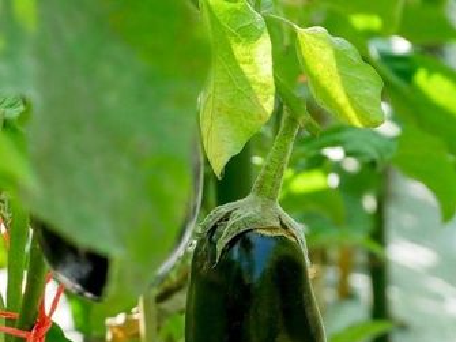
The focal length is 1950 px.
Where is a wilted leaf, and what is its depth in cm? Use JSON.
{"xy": [340, 78], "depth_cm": 118.8}
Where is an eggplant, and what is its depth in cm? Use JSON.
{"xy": [253, 329], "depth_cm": 126.4}
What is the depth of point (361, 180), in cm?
254.1
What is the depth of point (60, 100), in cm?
89.1
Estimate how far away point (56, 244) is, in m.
1.124
